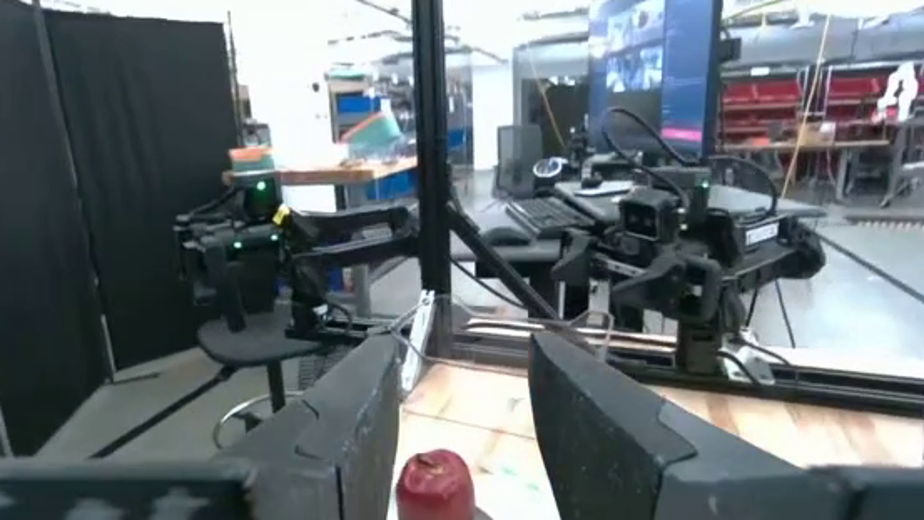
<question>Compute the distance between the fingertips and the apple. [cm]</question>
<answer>35.4</answer>
